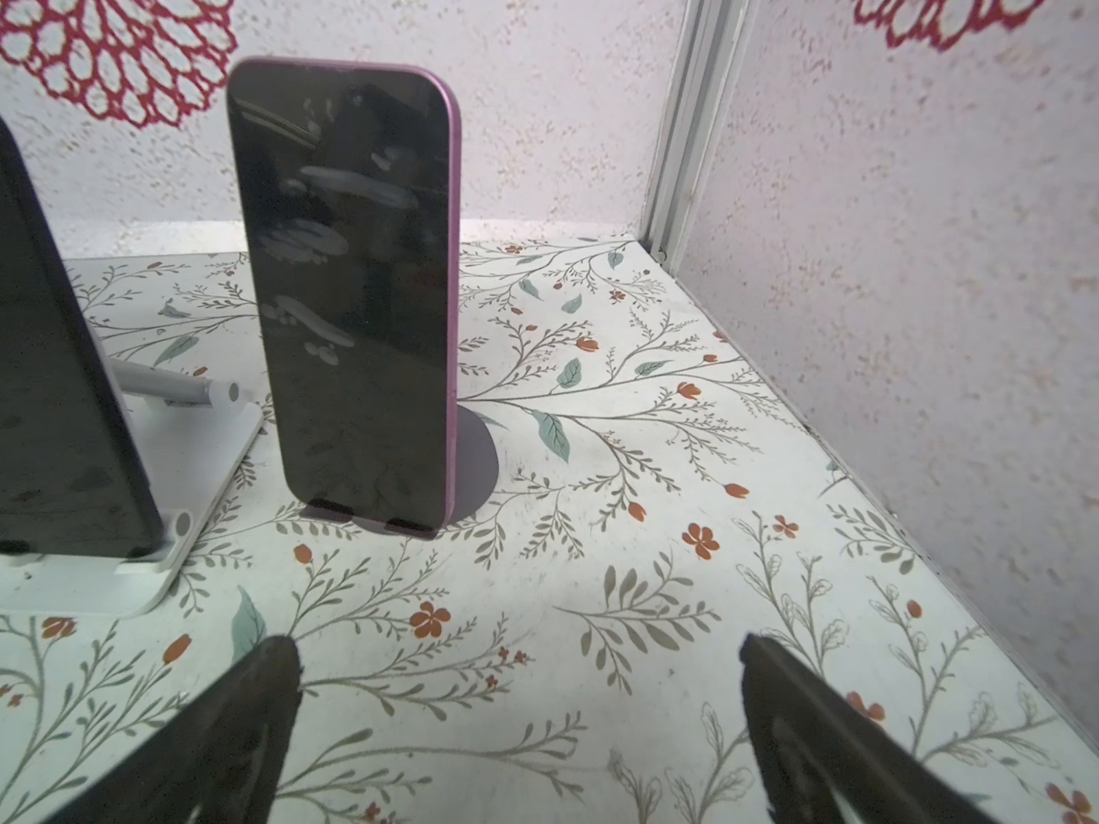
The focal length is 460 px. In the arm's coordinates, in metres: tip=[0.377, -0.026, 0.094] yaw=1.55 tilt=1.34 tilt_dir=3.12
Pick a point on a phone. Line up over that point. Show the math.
Phone: pixel (345, 132)
Going straight down, the gripper lands at: (509, 781)
Gap right in the image ≈ -0.051 m
Gap up in the image ≈ 0.106 m
Image right, in the arm's axes = (cos(yaw), sin(yaw)) = (cos(1.55), sin(1.55)) = (0.021, 1.000)
Image up, in the arm's axes = (-sin(yaw), cos(yaw)) = (-1.000, 0.021)
Move = gap right × image right + gap up × image up = -0.051 × (0.021, 1.000) + 0.106 × (-1.000, 0.021) = (-0.107, -0.049) m
Target = tip + move = (0.377, -0.026) + (-0.107, -0.049) = (0.270, -0.075) m
Distance to move = √((-0.107)² + (-0.049)²) = 0.118 m
Lined up already (within 0.02 m)? 0.118 ≥ 0.02, so no
